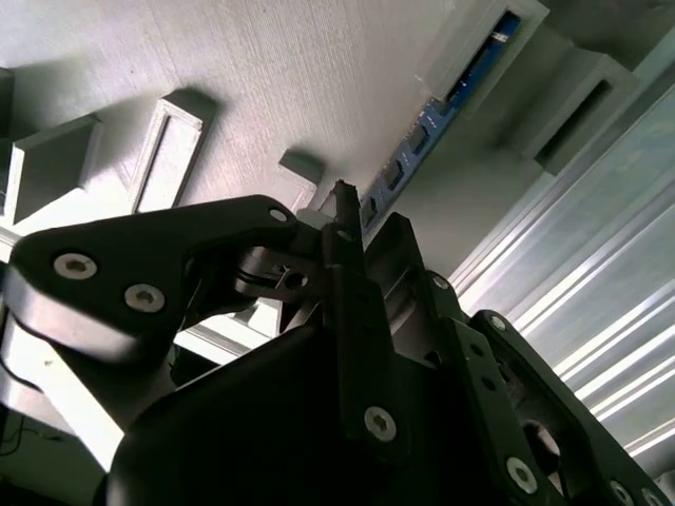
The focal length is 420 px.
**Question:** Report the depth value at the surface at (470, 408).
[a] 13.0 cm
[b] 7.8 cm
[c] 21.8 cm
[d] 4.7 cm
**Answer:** b

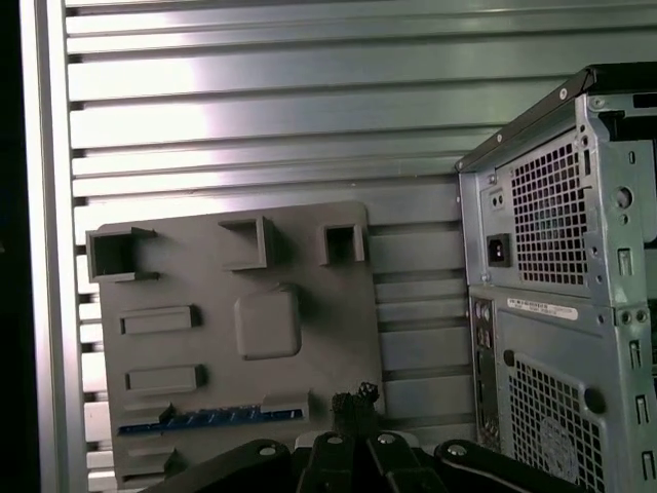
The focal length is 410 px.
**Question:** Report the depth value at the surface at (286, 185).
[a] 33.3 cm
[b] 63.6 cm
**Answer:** a

